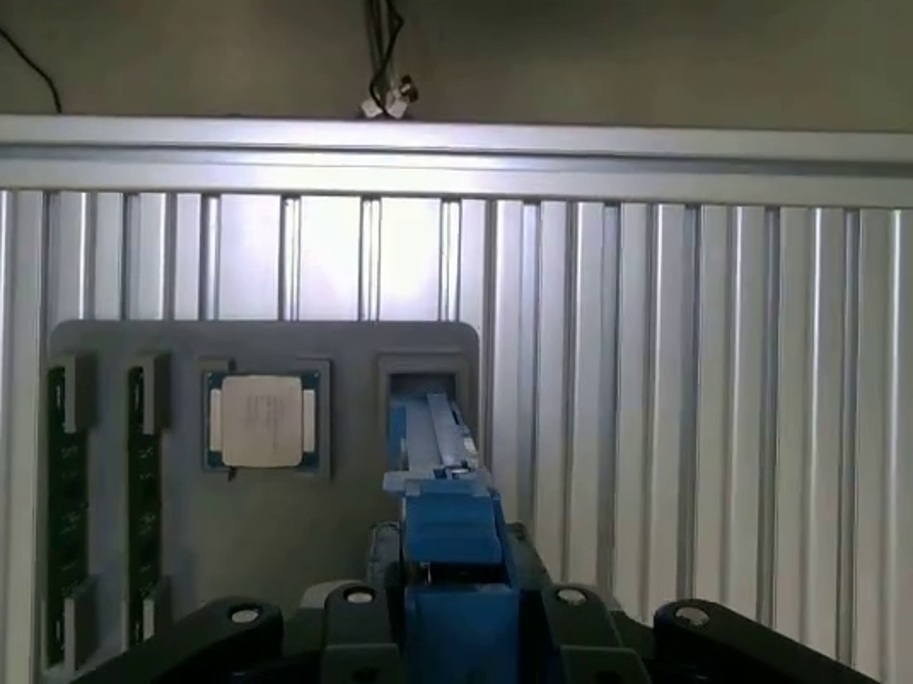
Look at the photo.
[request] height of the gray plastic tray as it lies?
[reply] Its top is 2.8 cm up.
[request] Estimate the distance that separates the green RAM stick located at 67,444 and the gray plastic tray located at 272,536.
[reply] That's roughly 10.4 cm.
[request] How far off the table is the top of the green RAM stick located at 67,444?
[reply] Its top is 3.3 cm up.
